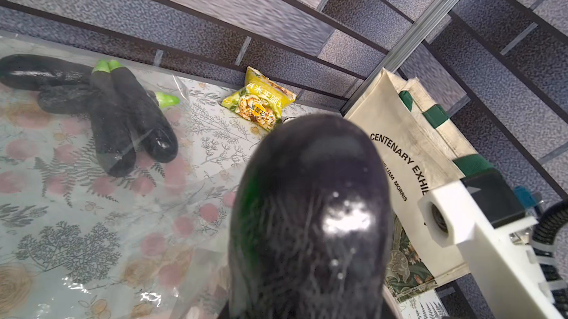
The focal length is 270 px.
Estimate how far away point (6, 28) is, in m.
0.395
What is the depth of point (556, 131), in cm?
49.0
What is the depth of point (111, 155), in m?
0.320
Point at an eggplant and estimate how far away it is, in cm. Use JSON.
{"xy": [22, 70], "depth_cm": 32.1}
